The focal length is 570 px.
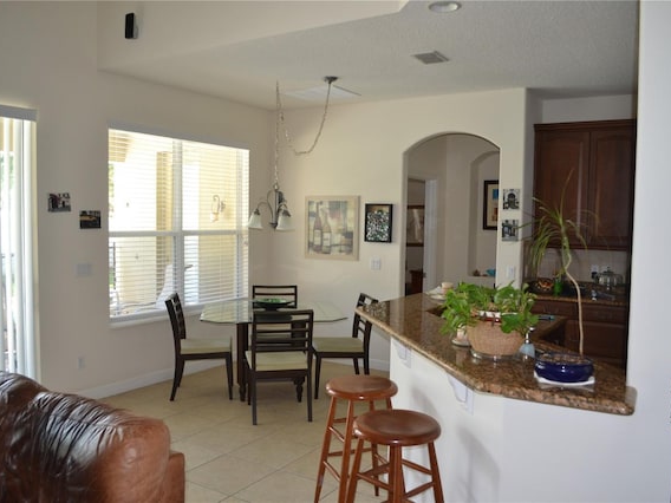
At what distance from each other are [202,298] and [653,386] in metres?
4.74

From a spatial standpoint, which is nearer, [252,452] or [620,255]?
[252,452]

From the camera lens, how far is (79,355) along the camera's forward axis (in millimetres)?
4727

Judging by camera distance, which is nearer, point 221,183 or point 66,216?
point 66,216

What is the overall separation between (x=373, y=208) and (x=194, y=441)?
298cm

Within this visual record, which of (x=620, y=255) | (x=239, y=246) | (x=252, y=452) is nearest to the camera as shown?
(x=252, y=452)

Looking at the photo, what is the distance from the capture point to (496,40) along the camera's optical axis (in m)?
3.68

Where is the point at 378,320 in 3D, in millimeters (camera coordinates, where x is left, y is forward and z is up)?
(-244, 3187, -390)

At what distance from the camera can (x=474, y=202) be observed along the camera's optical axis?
24.1ft

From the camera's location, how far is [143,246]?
529 cm

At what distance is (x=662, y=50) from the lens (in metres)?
1.88

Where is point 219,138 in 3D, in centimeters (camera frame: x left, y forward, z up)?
(121, 591, 118)

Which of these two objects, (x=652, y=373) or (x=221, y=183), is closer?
(x=652, y=373)

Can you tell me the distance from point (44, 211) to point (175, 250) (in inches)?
56.1

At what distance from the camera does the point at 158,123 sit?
5.29 m

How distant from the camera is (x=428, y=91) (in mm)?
5267

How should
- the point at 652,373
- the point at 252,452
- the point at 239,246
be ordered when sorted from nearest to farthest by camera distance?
1. the point at 652,373
2. the point at 252,452
3. the point at 239,246

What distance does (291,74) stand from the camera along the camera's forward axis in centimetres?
475

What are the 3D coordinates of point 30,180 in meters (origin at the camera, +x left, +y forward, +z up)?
(2.32, 4.33, 0.54)

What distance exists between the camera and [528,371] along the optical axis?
7.19 ft

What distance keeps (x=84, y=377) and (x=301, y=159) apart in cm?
319

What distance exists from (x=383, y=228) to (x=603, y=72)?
8.07 feet

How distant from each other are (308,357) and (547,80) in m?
3.03
